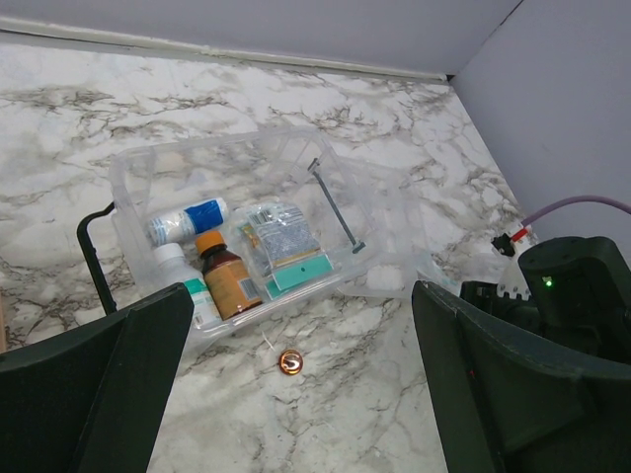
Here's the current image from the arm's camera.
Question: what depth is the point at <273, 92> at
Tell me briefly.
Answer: Estimated at 587 millimeters.

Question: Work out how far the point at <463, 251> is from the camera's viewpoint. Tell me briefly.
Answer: Depth: 613 millimeters.

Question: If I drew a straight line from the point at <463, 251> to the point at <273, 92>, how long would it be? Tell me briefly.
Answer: Around 386 millimeters, point to point.

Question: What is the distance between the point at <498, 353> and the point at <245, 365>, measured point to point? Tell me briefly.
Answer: My estimate is 348 millimeters.

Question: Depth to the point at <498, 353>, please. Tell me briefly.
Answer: Around 80 millimeters.

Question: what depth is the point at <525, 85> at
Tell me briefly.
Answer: Estimated at 747 millimeters.

